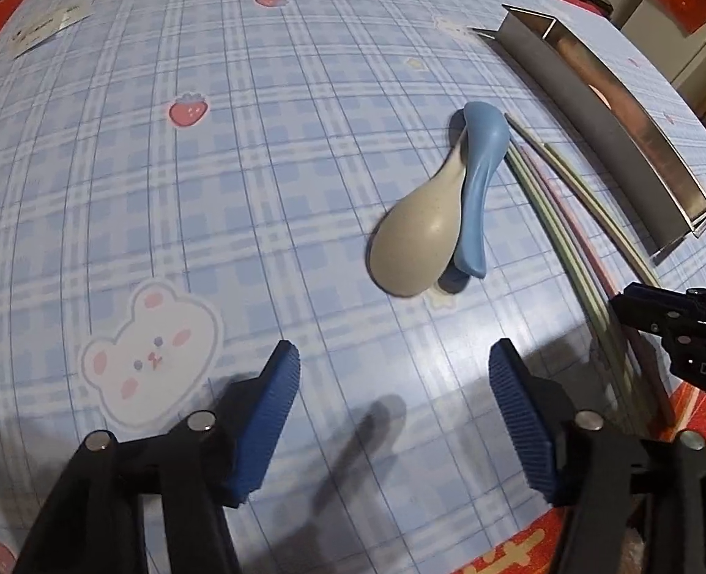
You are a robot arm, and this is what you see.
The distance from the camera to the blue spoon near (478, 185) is 20.1 cm.
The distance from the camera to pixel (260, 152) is 19.1 cm.
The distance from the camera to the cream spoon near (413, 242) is 17.1 cm.
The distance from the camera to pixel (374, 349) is 16.3 cm.
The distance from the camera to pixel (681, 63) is 103.5 cm.
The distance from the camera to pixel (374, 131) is 21.4 cm.
